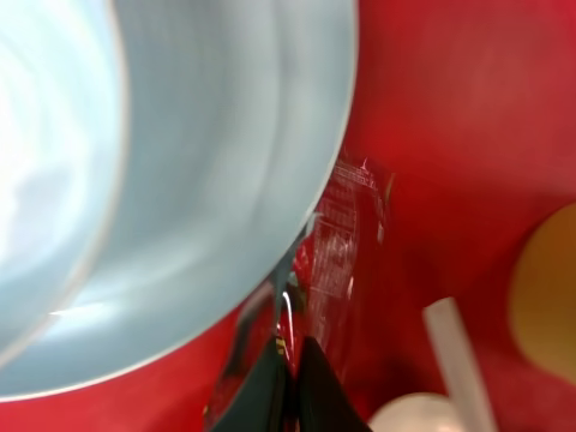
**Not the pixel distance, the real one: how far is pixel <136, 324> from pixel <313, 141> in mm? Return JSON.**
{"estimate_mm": 72}

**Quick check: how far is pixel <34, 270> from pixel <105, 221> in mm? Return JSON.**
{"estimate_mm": 24}

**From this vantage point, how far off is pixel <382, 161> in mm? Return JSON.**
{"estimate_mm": 131}

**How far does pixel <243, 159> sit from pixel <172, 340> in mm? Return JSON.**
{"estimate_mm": 55}

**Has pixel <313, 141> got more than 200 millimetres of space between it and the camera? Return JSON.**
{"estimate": false}

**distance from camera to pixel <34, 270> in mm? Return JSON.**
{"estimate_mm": 111}

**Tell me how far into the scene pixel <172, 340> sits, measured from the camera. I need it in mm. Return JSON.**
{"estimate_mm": 108}

